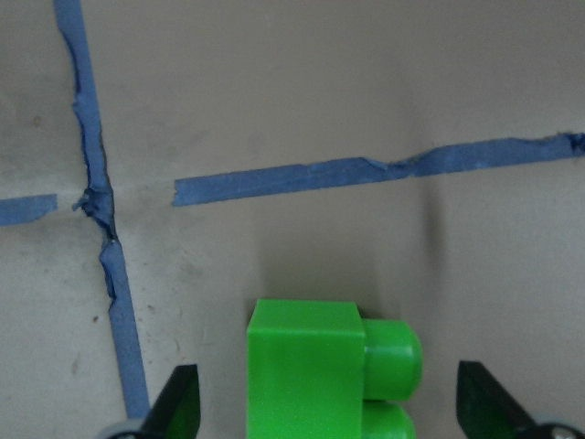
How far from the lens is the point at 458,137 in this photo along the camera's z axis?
0.155 meters

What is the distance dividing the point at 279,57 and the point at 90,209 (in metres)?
0.092

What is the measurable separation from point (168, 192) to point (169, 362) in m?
0.069

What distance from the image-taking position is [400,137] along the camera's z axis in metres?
0.156

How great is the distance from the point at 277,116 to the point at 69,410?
14.7 centimetres

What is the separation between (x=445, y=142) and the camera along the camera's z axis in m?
0.156

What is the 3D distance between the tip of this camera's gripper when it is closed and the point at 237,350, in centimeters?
3.6

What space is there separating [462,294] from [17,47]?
0.629ft

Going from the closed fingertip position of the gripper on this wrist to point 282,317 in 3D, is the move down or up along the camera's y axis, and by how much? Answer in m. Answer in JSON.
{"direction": "up", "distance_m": 0.024}

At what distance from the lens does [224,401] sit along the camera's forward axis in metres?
0.172

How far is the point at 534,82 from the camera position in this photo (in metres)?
0.152

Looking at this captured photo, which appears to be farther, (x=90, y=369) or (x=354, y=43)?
(x=90, y=369)

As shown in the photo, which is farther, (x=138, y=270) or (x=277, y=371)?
(x=138, y=270)

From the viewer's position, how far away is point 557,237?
15.8 centimetres

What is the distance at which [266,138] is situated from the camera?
15.8 cm

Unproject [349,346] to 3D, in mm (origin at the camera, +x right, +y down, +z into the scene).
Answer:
(17, 40, 134)

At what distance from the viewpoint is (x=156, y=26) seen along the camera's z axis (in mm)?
154

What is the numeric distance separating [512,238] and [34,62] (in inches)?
7.50

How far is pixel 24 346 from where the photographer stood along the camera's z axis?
0.173 m

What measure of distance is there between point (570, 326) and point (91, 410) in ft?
0.637

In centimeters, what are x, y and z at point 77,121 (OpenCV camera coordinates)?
(-8.2, -3.7, 16.0)

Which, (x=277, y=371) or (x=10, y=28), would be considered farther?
(x=10, y=28)

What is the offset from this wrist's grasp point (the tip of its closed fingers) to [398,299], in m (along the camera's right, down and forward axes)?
(0.028, -0.027, 0.004)

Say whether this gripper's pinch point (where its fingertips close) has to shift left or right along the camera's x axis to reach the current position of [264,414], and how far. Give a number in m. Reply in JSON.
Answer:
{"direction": "left", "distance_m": 0.021}

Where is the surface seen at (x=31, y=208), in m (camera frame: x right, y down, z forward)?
(-0.102, -0.004, 0.165)
